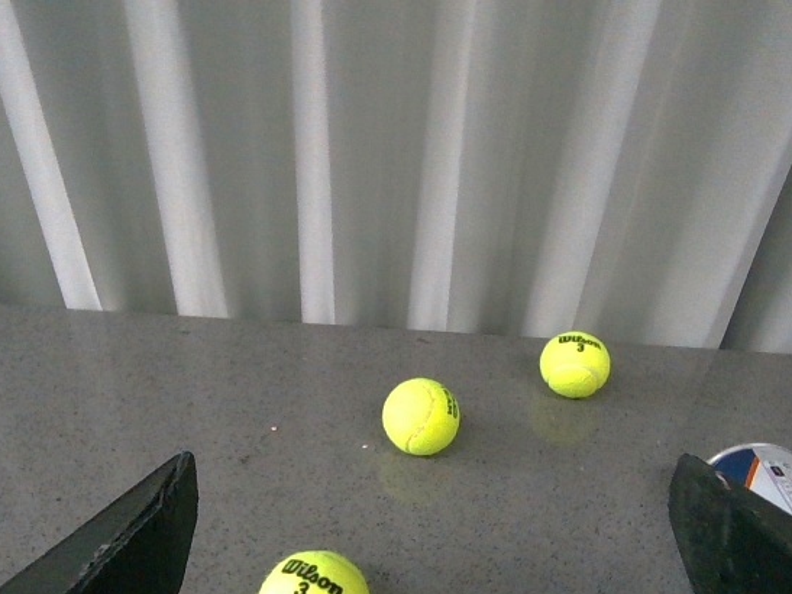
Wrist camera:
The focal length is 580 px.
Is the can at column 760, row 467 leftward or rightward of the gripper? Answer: Hmm, right.
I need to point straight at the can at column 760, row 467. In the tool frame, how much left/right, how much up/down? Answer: You'd move 271 mm right and 208 mm down.
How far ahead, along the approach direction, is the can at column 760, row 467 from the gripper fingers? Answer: 242 mm from the fingertips.
